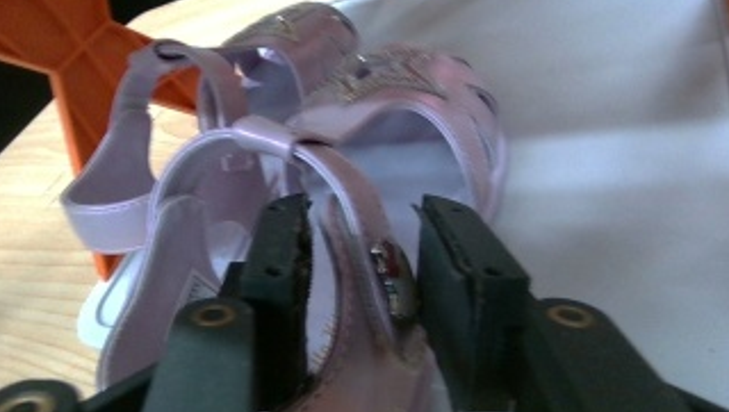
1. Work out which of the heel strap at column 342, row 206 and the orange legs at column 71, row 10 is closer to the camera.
the heel strap
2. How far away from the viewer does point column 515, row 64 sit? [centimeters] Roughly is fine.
approx. 21 centimetres
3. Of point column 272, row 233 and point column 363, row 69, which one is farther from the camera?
point column 363, row 69
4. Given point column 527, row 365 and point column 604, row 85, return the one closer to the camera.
point column 527, row 365
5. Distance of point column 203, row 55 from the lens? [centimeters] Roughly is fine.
approx. 16 centimetres
